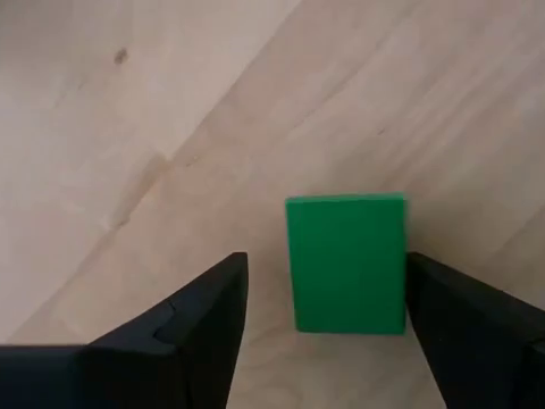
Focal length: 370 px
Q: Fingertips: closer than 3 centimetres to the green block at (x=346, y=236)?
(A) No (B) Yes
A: (B) Yes
